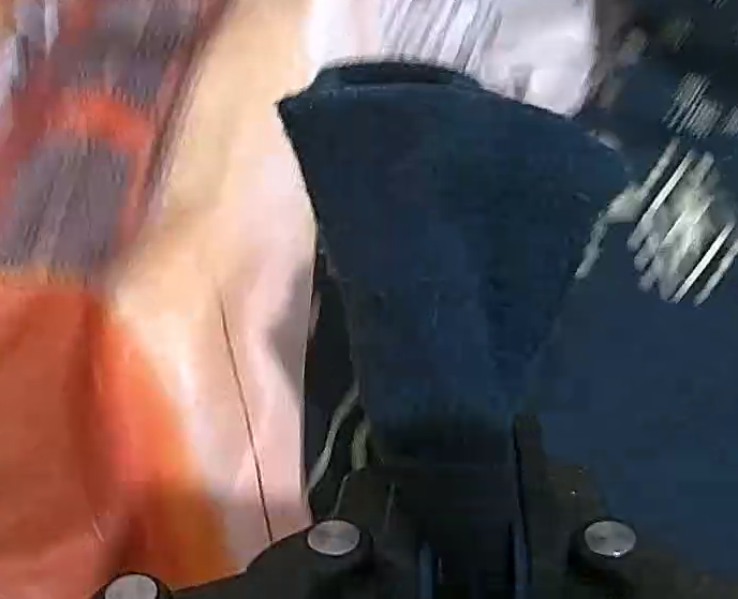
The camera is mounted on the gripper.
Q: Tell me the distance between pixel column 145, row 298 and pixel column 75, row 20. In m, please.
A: Roughly 0.095 meters.
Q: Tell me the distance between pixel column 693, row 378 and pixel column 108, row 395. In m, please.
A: Roughly 0.166 meters.
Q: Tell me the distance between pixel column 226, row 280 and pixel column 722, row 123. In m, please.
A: Roughly 0.167 meters.
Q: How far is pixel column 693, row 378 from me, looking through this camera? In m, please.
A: Roughly 0.157 meters.
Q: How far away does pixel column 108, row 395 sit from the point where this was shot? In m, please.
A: Roughly 0.186 meters.
